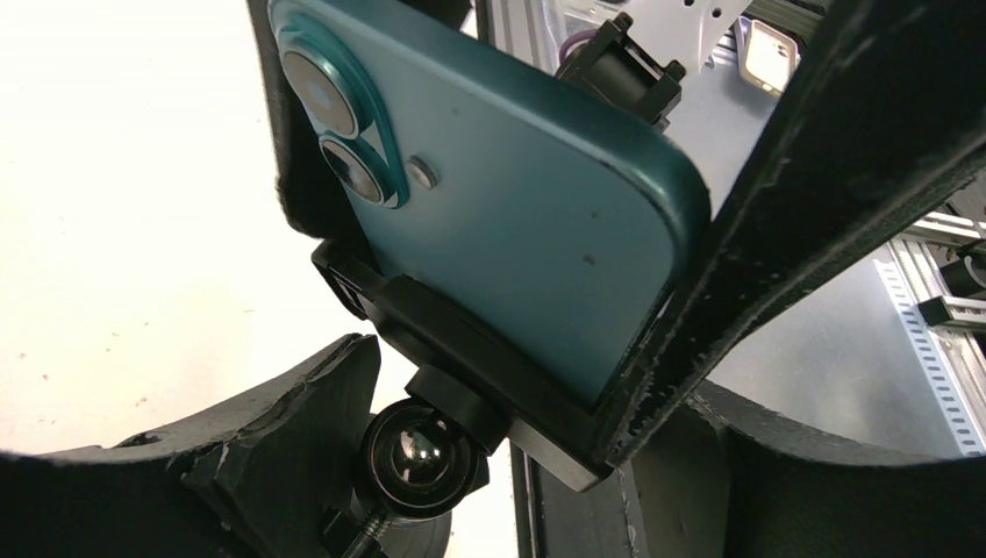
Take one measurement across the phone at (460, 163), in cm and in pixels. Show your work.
Actual span ~ 6.4 cm
Endpoints: (278, 45), (665, 296)
Span in pixels = sqrt((665 - 278)**2 + (296 - 45)**2) = 461 px
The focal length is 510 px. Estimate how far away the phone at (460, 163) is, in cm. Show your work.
Depth = focal length * actual span / span in pixels = 510 * 6.4 / 461 = 7.1 cm
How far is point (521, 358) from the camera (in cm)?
10.5
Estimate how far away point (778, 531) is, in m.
0.063
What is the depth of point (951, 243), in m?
0.651
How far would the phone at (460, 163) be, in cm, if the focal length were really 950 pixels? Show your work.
Depth = focal length * actual span / span in pixels = 950 * 6.4 / 461 = 13.2 cm
